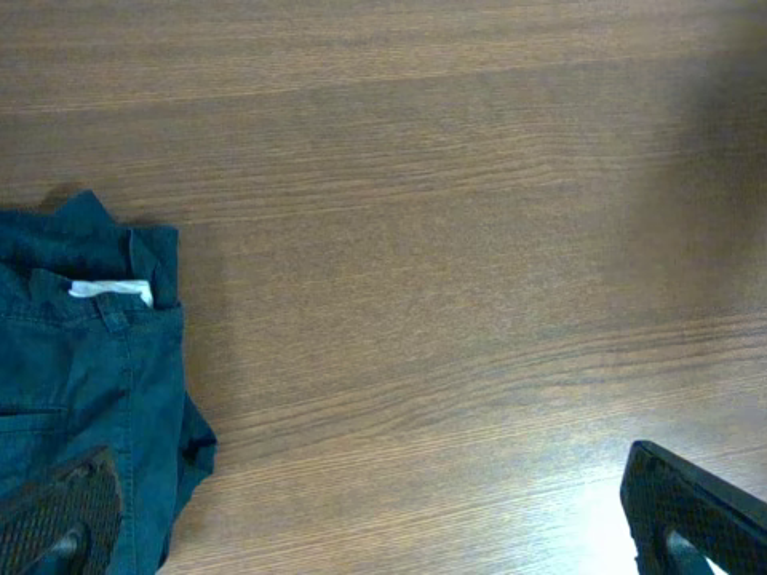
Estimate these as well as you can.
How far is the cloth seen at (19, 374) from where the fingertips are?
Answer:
The cloth seen at (19, 374) is 12.2 inches away.
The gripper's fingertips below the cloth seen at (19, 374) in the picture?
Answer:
Yes.
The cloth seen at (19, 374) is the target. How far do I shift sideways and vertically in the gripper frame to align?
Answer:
The gripper should go 8.6 inches left and 4.5 inches down.
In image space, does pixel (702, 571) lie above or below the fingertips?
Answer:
Pixel (702, 571) appears below the fingertips in the frame.
